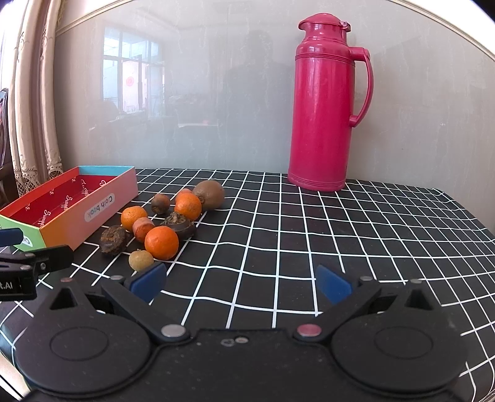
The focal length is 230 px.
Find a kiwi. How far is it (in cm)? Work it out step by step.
Position in the image: (209, 194)
Edges: (202, 181), (218, 208)
Size in the image = sqrt((218 - 202)**2 + (208 - 181)**2) = 31 px
Actual size ~ 4.9 cm
Depth = focal length * actual size / size in the image = 230 * 4.9 / 31 = 36.4 cm
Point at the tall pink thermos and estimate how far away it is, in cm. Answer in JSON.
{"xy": [325, 104], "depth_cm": 38.8}
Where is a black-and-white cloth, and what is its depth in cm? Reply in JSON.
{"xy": [340, 232], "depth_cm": 31.4}
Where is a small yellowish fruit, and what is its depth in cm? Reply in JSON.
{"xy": [141, 259], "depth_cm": 22.2}
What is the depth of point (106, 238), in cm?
25.0
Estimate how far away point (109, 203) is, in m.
0.327
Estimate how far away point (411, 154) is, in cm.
48.9
